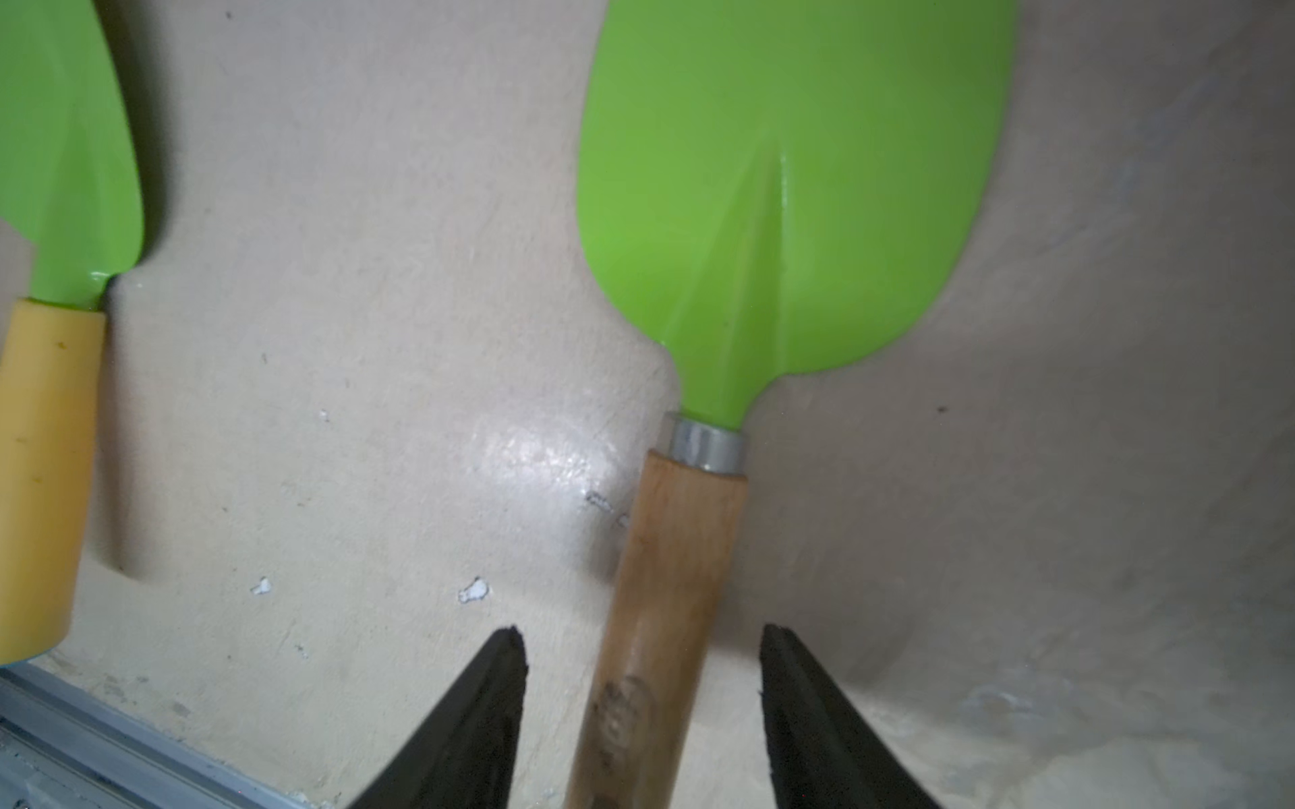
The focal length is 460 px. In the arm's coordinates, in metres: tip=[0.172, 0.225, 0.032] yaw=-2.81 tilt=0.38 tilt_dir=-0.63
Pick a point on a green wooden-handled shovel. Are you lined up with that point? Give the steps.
Green wooden-handled shovel: pixel (789, 136)
Spot straight below the gripper: (641, 660)
Error right in the picture ≈ 0.024 m
Error up in the picture ≈ 0.097 m
Picture right, in the arm's axes = (cos(yaw), sin(yaw)) = (cos(-2.81), sin(-2.81)) = (-0.946, -0.326)
Picture up, in the arm's axes = (-sin(yaw), cos(yaw)) = (0.326, -0.946)
Move = error right * picture right + error up * picture up = 0.024 * (-0.946, -0.326) + 0.097 * (0.326, -0.946) = (0.009, -0.100) m
Goal = tip + move = (0.172, 0.225) + (0.009, -0.100) = (0.181, 0.125) m
Length of the move = sqrt(0.009^2 + (-0.100)^2) = 0.100 m
Lined up (within 0.02 m)? 0.100 >= 0.02, so no
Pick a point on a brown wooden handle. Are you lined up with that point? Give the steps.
Brown wooden handle: pixel (685, 512)
Spot straight below the gripper: (641, 660)
Error right in the picture ≈ 0.009 m
Error up in the picture ≈ 0.031 m
Picture right, in the arm's axes = (cos(yaw), sin(yaw)) = (cos(-2.81), sin(-2.81)) = (-0.946, -0.326)
Picture up, in the arm's axes = (-sin(yaw), cos(yaw)) = (0.326, -0.946)
Move = error right * picture right + error up * picture up = 0.009 * (-0.946, -0.326) + 0.031 * (0.326, -0.946) = (0.002, -0.032) m
Goal = tip + move = (0.172, 0.225) + (0.002, -0.032) = (0.174, 0.193) m
Length of the move = sqrt(0.002^2 + (-0.032)^2) = 0.032 m
Lined up (within 0.02 m)? 0.032 >= 0.02, so no
